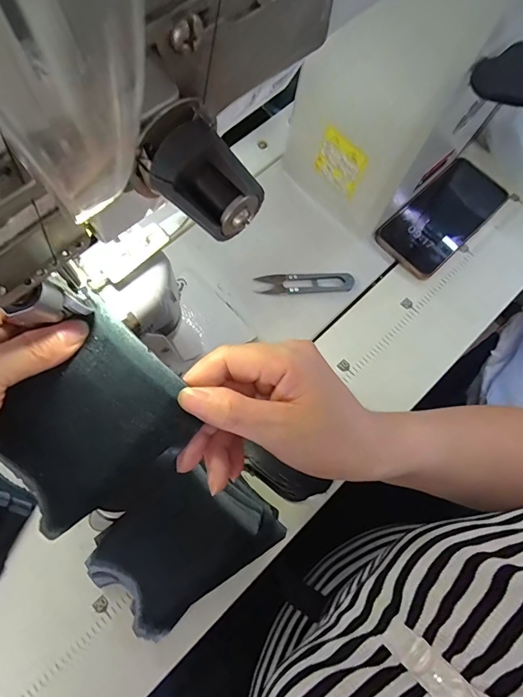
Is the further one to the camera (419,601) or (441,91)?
(441,91)

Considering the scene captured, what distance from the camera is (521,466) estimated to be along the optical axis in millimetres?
305

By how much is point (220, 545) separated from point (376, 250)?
0.332m

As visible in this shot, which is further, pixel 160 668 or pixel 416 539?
pixel 160 668

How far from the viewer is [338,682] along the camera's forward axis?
0.699 ft

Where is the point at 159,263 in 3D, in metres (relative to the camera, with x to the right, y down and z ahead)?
(-0.060, -0.049, 0.242)

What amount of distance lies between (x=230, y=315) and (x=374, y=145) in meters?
0.201

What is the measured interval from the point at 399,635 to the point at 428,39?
13.72 inches

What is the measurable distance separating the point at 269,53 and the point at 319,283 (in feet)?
1.077

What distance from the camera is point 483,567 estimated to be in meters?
0.211

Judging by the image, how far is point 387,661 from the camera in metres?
0.210

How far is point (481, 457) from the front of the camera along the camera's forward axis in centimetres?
29.5

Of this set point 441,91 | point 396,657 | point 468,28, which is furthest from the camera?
point 441,91

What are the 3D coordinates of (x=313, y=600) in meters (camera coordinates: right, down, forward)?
(0.050, 0.243, 0.401)

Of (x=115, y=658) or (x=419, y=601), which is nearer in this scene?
(x=419, y=601)

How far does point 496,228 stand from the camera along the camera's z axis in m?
0.479

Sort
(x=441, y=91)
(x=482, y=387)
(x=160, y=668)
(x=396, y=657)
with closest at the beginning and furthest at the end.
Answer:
(x=396, y=657), (x=441, y=91), (x=160, y=668), (x=482, y=387)

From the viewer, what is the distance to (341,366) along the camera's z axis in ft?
1.365

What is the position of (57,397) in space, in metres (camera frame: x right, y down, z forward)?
(-0.108, 0.026, 0.220)

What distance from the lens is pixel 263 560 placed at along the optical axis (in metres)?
0.357

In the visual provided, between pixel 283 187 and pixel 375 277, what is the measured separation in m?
0.141

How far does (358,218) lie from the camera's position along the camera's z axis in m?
0.428

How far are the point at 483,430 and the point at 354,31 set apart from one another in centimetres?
30.2
